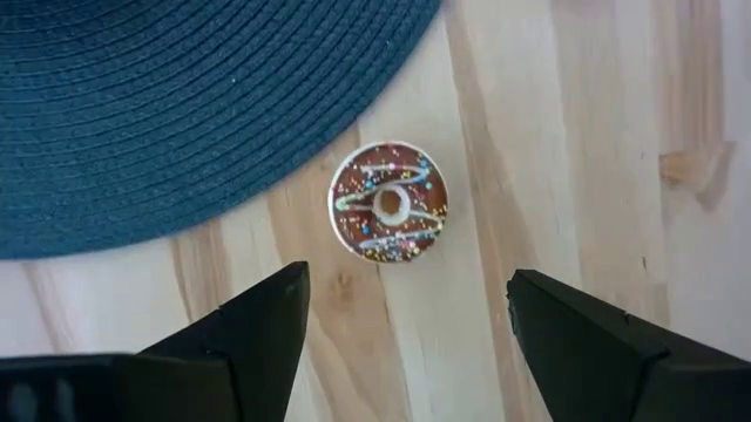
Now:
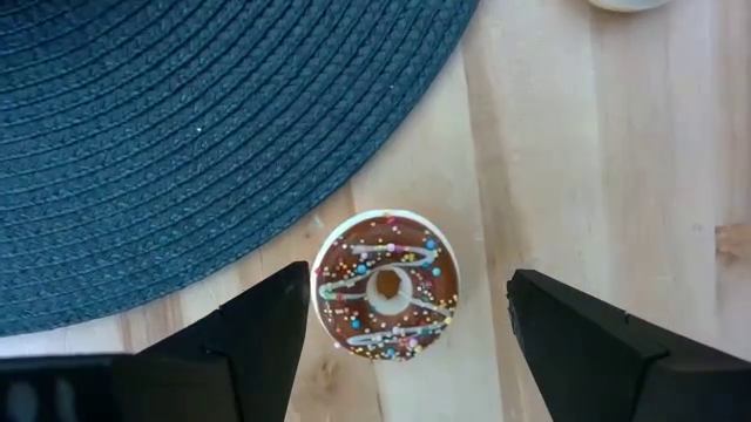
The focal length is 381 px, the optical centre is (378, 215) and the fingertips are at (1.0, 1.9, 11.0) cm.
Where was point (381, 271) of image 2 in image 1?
[384, 191]
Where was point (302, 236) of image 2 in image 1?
[318, 169]
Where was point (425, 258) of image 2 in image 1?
[419, 175]
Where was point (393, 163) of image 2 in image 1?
[391, 106]
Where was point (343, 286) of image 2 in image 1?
[354, 199]
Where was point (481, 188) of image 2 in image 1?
[463, 124]
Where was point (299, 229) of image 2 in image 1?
[316, 163]
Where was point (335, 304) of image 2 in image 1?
[348, 213]
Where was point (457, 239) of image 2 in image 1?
[445, 168]
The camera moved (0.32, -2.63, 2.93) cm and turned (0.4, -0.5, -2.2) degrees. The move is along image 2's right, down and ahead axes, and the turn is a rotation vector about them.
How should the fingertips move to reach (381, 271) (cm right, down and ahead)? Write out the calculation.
Match in image 1: (384, 191)
Lens distortion: small
Without the rotation = (384, 191) rotated by (-0.4, 0.5, 2.2) degrees = (388, 194)
Disparity in y = 194 − 271 = -77 px
Pixels from centre = 194 − 215 = -21 px
Depth = (focal length × move down − pixels from centre × move ahead) / disparity = (381 × (-2.63) − (-21) × 2.93) / (-77) = (-1002.03 − (-61.53)) / (-77) = -940.5 / (-77) = 12.2 cm
Right of the camera = (x − centre x) × depth / focal length = (381 − 378) × 12.2 / 381 = 0.1 cm
Down from the camera = (y − centre y) × depth / focal length = (271 − 215) × 12.2 / 381 = 1.8 cm
From the fingertips = (right, down, depth) − fingertips = (0.1, 1.8, 12.2) − (1.0, 1.9, 11.0) = (-0.9, -0.1, 1.2) cm
Would the fingertips close on that exact spot? maybe
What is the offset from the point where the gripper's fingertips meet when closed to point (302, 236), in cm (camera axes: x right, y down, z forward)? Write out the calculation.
Match in image 1: (318, 169)
Lens distortion: small
Without the rotation = (318, 169) rotated by (-0.4, 0.5, 2.2) degrees = (323, 170)
Disparity in y = 170 − 236 = -66 px
Pixels from centre = 170 − 215 = -45 px
Depth = (focal length × move down − pixels from centre × move ahead) / disparity = (381 × (-2.63) − (-45) × 2.93) / (-66) = (-1002.03 − (-131.85)) / (-66) = -870.18 / (-66) = 13.2 cm
Right of the camera = (x − centre x) × depth / focal length = (302 − 378) × 13.2 / 381 = -2.6 cm
Down from the camera = (y − centre y) × depth / focal length = (236 − 215) × 13.2 / 381 = 0.7 cm
From the fingertips = (right, down, depth) − fingertips = (-2.6, 0.7, 13.2) − (1.0, 1.9, 11.0) = (-3.6, -1.2, 2.2) cm
Would the fingertips close on that exact spot? no
